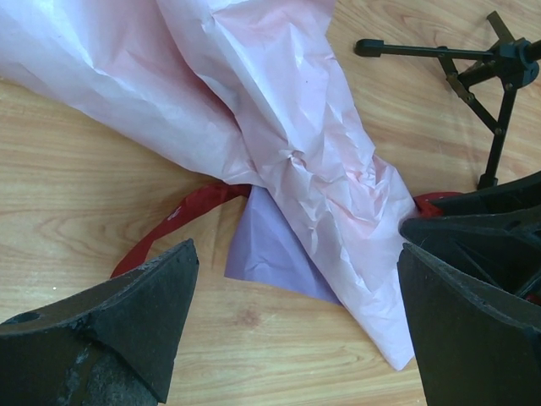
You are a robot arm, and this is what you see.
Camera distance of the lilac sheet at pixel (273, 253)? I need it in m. Around 0.224 m.
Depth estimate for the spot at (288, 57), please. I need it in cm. Around 17.0 cm.
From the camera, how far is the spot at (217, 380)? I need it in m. Around 0.238 m.
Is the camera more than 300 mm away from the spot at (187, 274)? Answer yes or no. No.
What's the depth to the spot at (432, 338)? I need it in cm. Around 10.8 cm.
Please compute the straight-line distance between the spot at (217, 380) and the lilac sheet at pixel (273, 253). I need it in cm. Around 9.3 cm.
